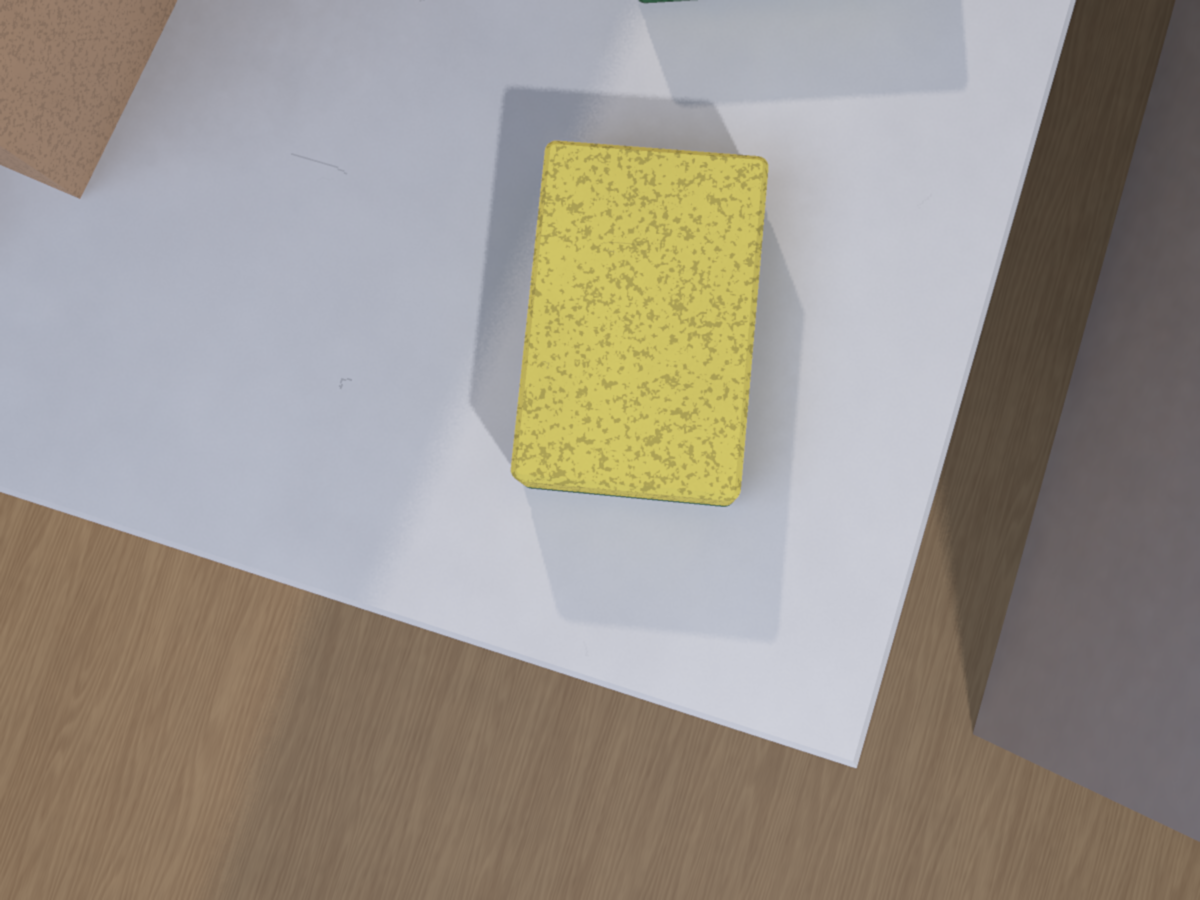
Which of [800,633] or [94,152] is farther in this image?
[94,152]

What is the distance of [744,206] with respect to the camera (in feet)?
1.202

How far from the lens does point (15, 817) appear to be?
1.195 metres

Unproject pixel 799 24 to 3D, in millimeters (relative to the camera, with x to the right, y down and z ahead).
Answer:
(69, -146, 405)

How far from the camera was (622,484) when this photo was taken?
0.359 metres

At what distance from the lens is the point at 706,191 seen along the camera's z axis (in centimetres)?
36.8

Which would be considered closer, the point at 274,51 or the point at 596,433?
the point at 596,433

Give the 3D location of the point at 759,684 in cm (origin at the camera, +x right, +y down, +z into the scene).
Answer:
(5.2, 7.6, 38.1)

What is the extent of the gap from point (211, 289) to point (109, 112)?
0.071 m

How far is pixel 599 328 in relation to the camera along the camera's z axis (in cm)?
36.4

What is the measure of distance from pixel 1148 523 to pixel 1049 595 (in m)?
0.189

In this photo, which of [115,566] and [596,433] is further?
[115,566]

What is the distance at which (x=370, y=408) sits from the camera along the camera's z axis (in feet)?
1.304

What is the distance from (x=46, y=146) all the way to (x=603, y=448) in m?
0.207

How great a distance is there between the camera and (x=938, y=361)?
0.390 metres

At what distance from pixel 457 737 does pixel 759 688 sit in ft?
2.793

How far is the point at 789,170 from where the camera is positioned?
1.311ft
